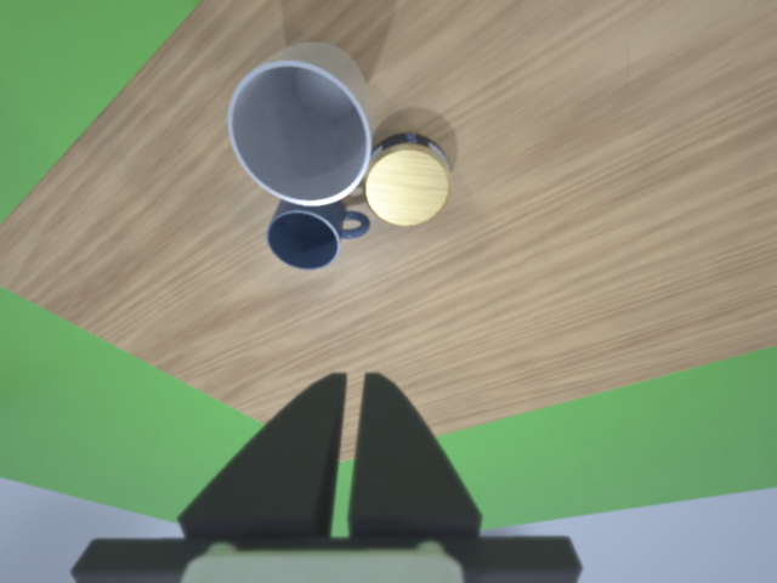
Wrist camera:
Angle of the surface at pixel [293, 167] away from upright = 3 deg
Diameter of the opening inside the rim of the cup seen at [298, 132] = 8.0 centimeters
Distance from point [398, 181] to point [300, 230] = 13.7 centimeters
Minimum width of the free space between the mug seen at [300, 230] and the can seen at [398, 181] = 0.9 centimeters
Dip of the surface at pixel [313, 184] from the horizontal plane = 88 deg
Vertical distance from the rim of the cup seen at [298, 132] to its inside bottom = 12.4 centimeters
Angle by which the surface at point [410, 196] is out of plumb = 90 deg
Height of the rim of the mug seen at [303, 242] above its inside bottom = 5.5 centimeters
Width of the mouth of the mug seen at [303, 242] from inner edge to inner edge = 6.8 centimeters
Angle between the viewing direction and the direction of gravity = 44 deg
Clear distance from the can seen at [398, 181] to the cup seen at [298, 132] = 2.9 centimeters
